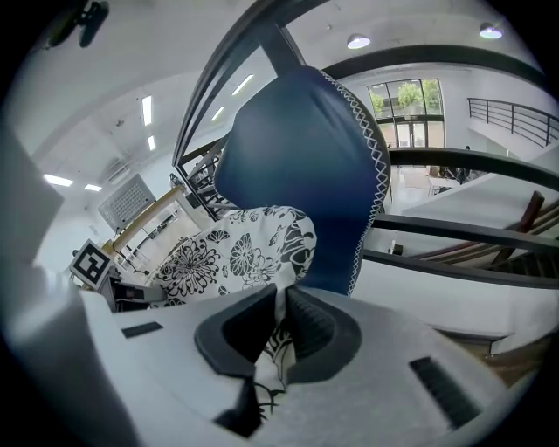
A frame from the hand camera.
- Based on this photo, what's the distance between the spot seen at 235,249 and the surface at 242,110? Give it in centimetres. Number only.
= 35.3
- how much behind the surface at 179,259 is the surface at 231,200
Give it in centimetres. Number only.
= 18.3
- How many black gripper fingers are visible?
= two
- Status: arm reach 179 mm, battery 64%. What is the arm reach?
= 179 mm
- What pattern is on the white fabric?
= black floral print
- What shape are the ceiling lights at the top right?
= round
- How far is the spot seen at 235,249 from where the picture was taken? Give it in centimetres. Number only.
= 23.7
